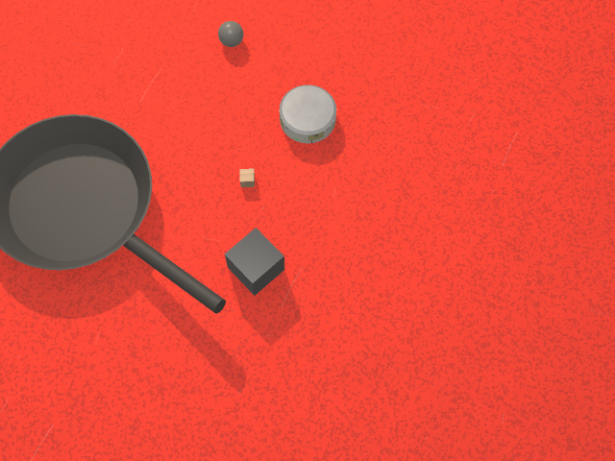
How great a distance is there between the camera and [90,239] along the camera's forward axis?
1175 millimetres

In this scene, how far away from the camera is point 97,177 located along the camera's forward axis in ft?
3.974

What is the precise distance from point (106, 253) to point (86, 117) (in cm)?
21.0

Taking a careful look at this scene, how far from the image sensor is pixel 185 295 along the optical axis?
115.1 cm

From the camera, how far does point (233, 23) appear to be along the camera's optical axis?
1272 millimetres

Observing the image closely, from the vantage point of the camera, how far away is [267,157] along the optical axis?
1.230 m

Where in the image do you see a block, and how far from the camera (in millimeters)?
(247,178), 1195 millimeters

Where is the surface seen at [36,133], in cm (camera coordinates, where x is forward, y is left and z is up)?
(120.3, 39.6, 14.2)

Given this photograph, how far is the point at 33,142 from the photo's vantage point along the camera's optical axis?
3.962 ft

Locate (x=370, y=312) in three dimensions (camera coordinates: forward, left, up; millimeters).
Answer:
(1145, -87, -114)

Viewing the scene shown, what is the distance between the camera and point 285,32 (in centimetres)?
131.2

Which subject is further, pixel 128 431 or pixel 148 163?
pixel 148 163

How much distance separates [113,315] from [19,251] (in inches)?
6.28

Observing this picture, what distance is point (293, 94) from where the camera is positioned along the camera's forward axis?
4.036ft

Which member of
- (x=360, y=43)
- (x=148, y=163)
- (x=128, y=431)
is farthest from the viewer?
(x=360, y=43)

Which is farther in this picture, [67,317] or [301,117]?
[301,117]

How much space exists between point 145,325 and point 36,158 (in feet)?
1.009

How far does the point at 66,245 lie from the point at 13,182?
5.10 inches

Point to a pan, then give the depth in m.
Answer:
[80, 199], 1.198 m
